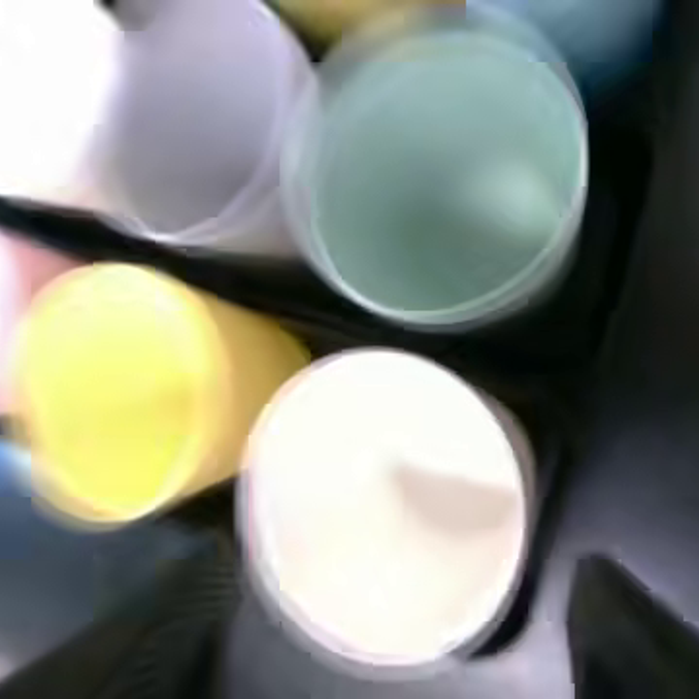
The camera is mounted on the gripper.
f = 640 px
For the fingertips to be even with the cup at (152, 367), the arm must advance 3.6 inches.
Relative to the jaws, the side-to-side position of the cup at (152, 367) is 2.9 inches to the left.
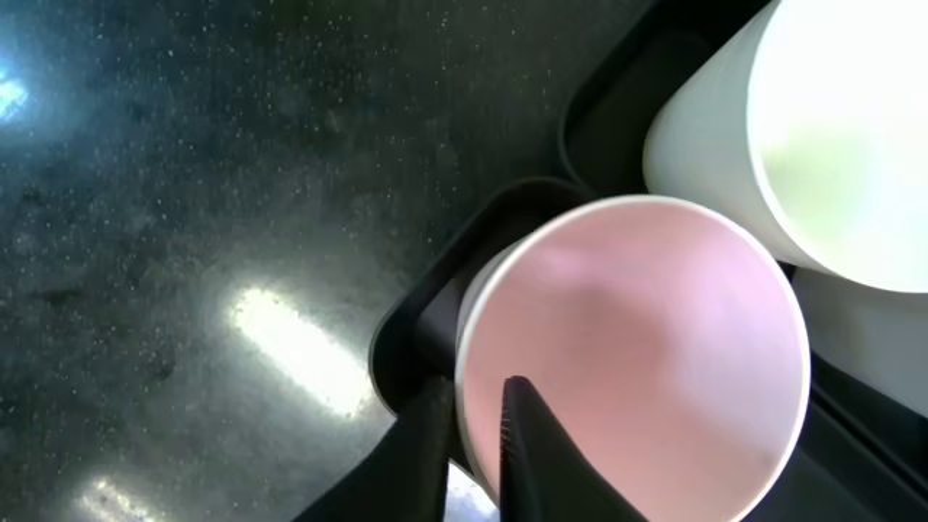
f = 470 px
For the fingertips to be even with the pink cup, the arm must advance 1.7 inches.
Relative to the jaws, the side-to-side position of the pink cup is 1.8 inches to the right.
